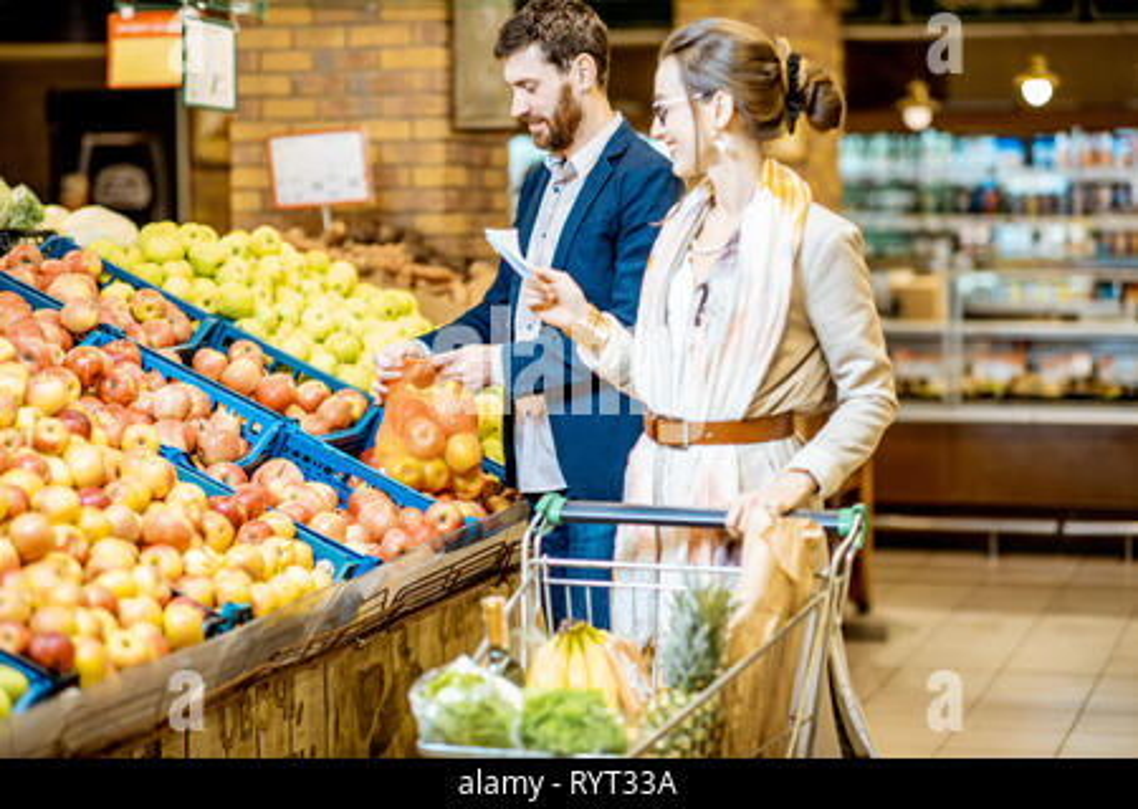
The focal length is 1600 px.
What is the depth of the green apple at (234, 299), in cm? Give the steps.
Endpoints: (217, 304), (257, 304)
Physical span ≈ 12.0 cm
Span in the image = 257 − 217 = 40 px
Distance = focal length × physical span ÷ span in the image = 1600 × 12.0 ÷ 40 = 480.0 cm
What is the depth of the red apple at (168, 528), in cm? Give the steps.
Endpoints: (141, 528), (195, 528)
Physical span ≈ 10.9 cm
Span in the image = 195 − 141 = 54 px
Distance = focal length × physical span ÷ span in the image = 1600 × 10.9 ÷ 54 = 323.0 cm
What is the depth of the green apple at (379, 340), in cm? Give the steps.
Endpoints: (365, 346), (397, 329)
Physical span ≈ 11.2 cm
Span in the image = √((397 − 365)² + (346 − 329)²) = 36 px
Distance = focal length × physical span ÷ span in the image = 1600 × 11.2 ÷ 36 = 497.8 cm
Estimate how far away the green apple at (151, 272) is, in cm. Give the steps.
Endpoints: (133, 266), (166, 279)
Physical span ≈ 10.6 cm
Span in the image = √((166 − 133)² + (279 − 266)²) = 35 px
Distance = focal length × physical span ÷ span in the image = 1600 × 10.6 ÷ 35 = 484.6 cm
